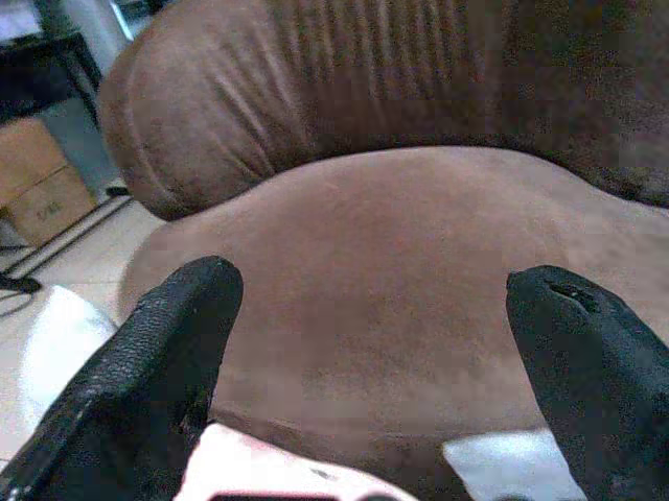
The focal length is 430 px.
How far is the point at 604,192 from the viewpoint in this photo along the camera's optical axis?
1.683 feet

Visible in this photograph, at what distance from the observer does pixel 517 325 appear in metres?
0.095

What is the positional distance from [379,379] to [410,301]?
0.273 ft

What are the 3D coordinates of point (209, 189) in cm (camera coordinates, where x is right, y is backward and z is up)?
(-21.4, -71.3, 10.2)

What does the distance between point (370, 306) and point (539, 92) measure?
0.391 meters

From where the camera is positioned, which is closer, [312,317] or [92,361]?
[92,361]

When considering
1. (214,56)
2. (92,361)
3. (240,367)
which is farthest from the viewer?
(214,56)

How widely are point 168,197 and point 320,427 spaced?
48.0 cm

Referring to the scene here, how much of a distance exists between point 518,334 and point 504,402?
0.877 ft

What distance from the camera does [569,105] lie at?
526mm

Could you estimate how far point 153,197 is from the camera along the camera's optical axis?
687 millimetres

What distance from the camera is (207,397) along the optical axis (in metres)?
0.079

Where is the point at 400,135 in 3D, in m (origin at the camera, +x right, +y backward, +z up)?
(0.109, -0.733, 0.198)

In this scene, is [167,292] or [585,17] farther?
[585,17]

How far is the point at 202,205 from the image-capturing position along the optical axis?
716 mm

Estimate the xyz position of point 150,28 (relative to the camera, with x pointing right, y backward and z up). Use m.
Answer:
(-0.300, -0.676, 0.355)

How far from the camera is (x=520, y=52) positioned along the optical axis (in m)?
0.579

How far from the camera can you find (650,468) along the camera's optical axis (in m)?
0.059

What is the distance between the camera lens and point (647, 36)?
418mm

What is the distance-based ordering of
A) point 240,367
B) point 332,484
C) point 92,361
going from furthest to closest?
point 240,367 → point 332,484 → point 92,361

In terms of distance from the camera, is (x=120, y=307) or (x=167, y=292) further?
(x=120, y=307)

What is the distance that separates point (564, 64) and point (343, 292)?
1.295ft

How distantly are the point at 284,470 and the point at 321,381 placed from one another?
2.93 inches
